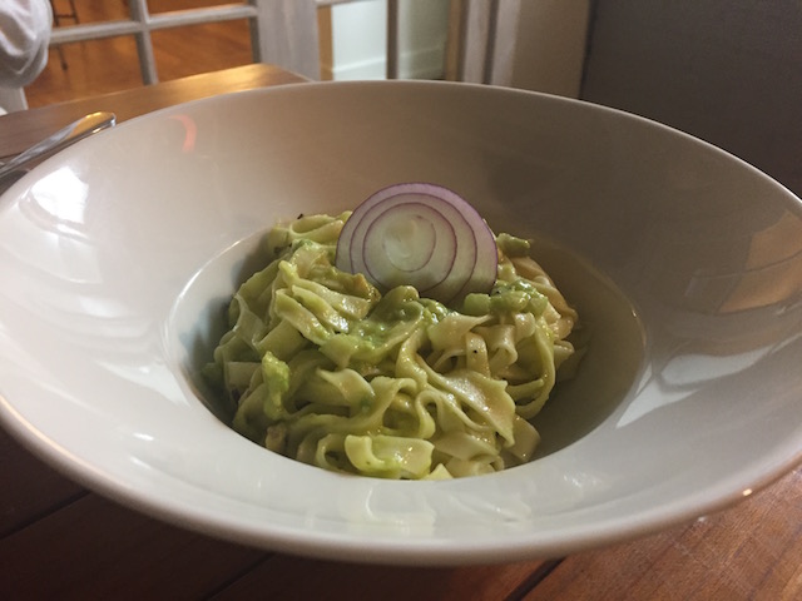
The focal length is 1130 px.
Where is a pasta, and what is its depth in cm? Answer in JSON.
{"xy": [390, 363], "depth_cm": 37.8}
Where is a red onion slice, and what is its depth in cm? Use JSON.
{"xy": [420, 242], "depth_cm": 40.3}
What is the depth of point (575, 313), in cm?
42.2
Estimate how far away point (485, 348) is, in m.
0.39
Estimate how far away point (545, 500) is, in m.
0.29
